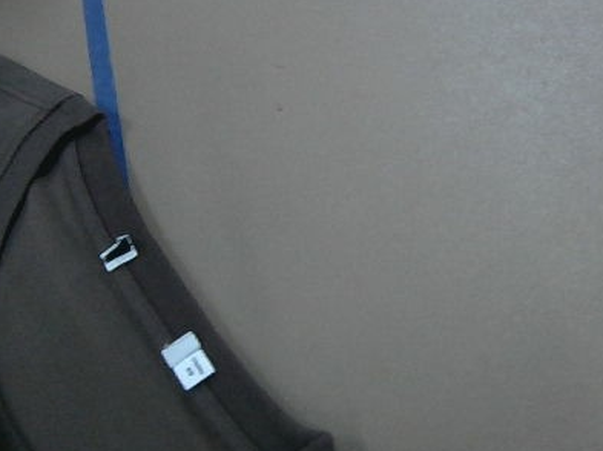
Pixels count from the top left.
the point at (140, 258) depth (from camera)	28.7 cm.
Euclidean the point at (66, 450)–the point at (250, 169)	12.4 cm.
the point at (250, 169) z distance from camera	29.1 cm.
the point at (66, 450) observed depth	26.7 cm.
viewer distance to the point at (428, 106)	28.1 cm.
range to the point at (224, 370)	26.2 cm.
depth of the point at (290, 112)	29.6 cm.
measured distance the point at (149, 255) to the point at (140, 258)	0.4 cm.
